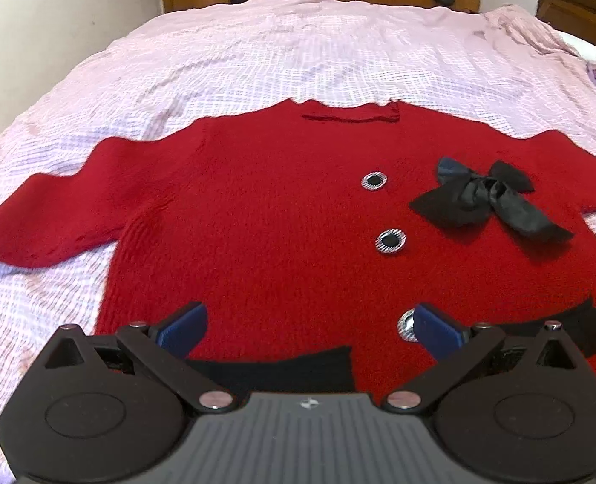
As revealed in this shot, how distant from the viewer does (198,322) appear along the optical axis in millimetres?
127

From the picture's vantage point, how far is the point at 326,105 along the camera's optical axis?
0.403 meters

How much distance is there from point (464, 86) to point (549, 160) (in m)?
0.232

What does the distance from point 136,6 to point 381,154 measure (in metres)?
3.176

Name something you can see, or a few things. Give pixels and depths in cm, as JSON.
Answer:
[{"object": "red knitted cardigan", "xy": [269, 228], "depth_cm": 26.1}]

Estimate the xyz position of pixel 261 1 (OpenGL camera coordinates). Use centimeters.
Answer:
(-16.8, 102.7, -108.9)

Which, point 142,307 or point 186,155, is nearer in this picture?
point 142,307

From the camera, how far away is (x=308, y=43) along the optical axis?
2.044ft

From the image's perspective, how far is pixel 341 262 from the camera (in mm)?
235

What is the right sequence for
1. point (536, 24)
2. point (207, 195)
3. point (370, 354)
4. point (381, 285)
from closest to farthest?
point (370, 354) < point (381, 285) < point (207, 195) < point (536, 24)

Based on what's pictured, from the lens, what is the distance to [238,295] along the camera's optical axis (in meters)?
0.220

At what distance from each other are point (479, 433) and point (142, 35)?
1.289 m

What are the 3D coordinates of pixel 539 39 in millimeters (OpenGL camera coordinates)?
(874, 743, -743)

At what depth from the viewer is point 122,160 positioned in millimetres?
315

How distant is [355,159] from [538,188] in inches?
8.13

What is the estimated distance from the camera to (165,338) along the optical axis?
3.90 inches

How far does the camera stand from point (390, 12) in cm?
95.7

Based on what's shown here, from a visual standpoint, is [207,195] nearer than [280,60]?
Yes
